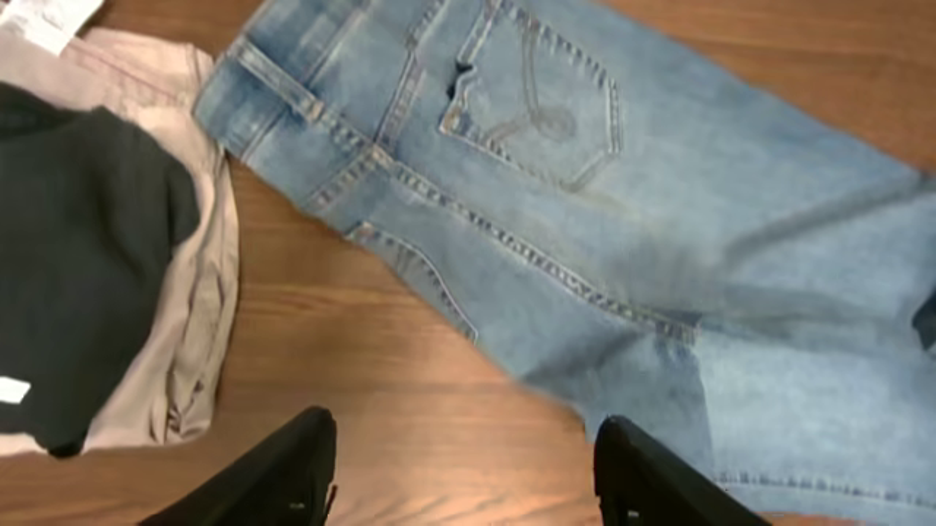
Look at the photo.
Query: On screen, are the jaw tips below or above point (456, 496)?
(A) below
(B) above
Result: (B) above
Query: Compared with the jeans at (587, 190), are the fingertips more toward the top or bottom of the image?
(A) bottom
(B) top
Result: (A) bottom
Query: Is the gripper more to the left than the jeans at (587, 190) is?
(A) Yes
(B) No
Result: (A) Yes
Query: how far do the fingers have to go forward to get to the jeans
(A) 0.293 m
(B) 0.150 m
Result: (A) 0.293 m
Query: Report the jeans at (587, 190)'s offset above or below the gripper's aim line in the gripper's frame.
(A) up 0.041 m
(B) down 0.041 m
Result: (B) down 0.041 m
